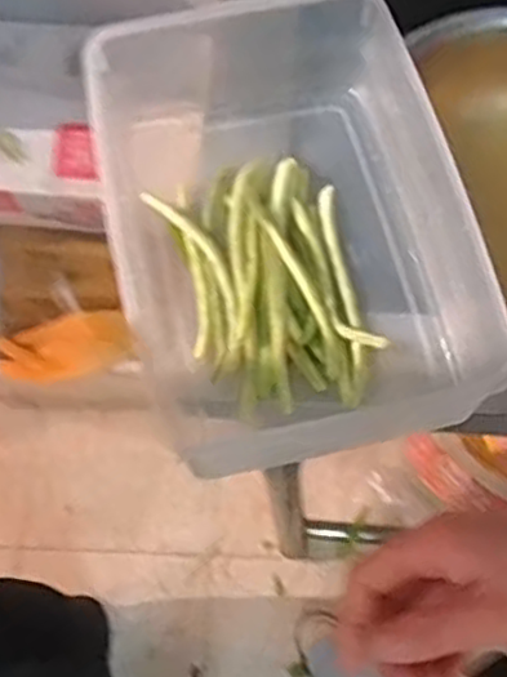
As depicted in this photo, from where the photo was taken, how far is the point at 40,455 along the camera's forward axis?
1.44 m

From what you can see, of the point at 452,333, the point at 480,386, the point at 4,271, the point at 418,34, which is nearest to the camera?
the point at 480,386

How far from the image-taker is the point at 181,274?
64.5 cm

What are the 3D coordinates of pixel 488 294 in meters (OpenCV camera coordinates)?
(0.145, -0.027, 0.535)

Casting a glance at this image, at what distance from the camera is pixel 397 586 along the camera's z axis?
1.173ft

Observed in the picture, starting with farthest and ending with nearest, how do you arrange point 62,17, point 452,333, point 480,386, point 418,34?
point 62,17, point 418,34, point 452,333, point 480,386

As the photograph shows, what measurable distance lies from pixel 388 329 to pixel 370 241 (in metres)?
0.07

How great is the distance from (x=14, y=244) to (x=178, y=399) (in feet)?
2.54

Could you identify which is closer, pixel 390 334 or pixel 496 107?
pixel 390 334

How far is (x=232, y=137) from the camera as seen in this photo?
27.36 inches

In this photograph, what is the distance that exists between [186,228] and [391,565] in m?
0.35

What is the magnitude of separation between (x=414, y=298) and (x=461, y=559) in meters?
0.32

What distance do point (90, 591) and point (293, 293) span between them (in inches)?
34.75

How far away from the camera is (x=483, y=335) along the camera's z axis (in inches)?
21.60

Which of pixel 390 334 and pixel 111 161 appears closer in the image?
pixel 111 161

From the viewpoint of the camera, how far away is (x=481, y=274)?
21.32 inches

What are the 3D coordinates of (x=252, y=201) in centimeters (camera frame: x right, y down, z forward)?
(-0.1, -10.1, 64.9)

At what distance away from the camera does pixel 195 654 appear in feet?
4.25

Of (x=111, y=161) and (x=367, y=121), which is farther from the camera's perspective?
(x=367, y=121)

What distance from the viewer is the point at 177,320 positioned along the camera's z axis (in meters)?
0.64

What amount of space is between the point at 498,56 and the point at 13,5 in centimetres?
56.9

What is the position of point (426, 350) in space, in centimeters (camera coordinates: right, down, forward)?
(12.3, 0.8, 61.7)

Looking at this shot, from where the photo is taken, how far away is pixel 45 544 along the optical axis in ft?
4.51
